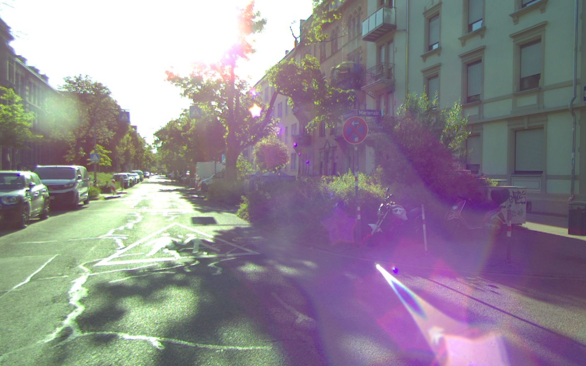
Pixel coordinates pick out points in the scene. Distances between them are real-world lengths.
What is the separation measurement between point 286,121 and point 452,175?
38.1m

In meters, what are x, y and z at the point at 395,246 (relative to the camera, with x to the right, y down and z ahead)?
(2.18, 1.28, 8.50)

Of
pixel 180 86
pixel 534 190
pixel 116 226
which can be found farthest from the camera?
pixel 180 86

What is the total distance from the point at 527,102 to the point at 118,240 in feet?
50.5

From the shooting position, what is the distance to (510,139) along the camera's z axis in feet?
54.9

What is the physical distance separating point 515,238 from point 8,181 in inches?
535

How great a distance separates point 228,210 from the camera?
50.6 feet

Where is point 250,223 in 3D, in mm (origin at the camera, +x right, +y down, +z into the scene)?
(-1189, 1133, 11885)

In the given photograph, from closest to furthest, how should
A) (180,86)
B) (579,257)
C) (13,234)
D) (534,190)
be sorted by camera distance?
(579,257)
(13,234)
(534,190)
(180,86)

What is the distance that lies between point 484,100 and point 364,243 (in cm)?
1270

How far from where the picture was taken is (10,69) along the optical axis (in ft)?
164

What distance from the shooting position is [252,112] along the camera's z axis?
25243 mm

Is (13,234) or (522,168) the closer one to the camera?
(13,234)

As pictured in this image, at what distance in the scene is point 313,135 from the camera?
39.5 m

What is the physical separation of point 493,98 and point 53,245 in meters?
17.1

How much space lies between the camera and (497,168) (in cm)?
1733

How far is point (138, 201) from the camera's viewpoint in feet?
61.5

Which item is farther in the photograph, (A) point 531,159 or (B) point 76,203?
(B) point 76,203

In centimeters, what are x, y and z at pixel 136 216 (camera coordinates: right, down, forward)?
(-479, 99, 1295)

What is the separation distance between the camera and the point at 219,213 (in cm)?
1447

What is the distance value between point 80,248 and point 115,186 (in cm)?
2585

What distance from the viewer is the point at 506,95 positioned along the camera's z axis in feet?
55.3

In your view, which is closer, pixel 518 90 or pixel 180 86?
pixel 518 90
